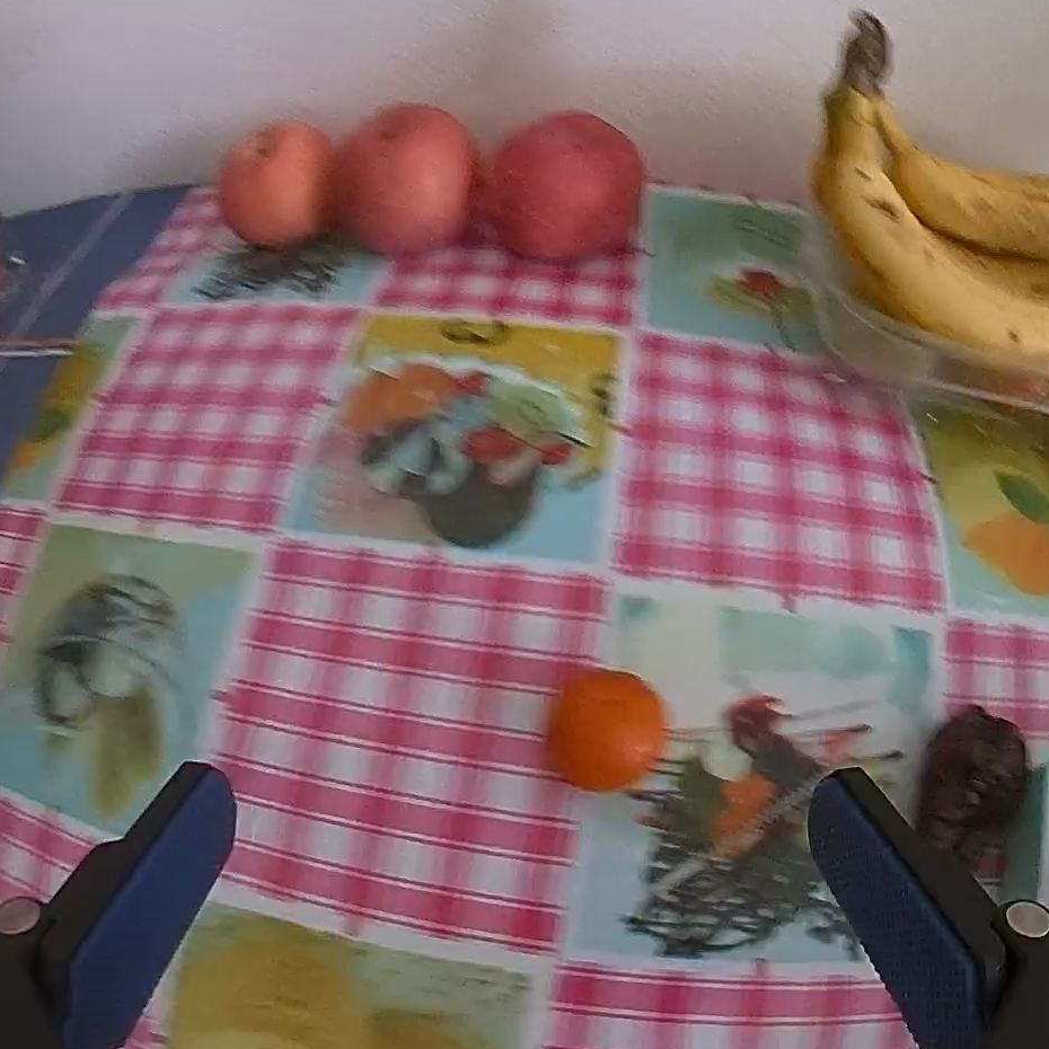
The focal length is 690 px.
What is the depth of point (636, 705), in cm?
18.7
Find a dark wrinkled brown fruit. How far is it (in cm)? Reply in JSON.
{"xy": [973, 770], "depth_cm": 16.7}
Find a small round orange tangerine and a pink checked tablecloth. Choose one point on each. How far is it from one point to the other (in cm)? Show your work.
Small round orange tangerine: at (607, 728), depth: about 18.4 cm
Pink checked tablecloth: at (765, 472), depth: about 24.6 cm
Difference across the image: about 10.5 cm
Depth difference = 24.6 - 18.4 = 6.2 cm
Total distance = sqrt(difference across the image^2 + depth difference^2) = sqrt(10.5^2 + 6.2^2) = 12.2 cm
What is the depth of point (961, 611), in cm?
21.4
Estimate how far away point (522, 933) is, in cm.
18.4
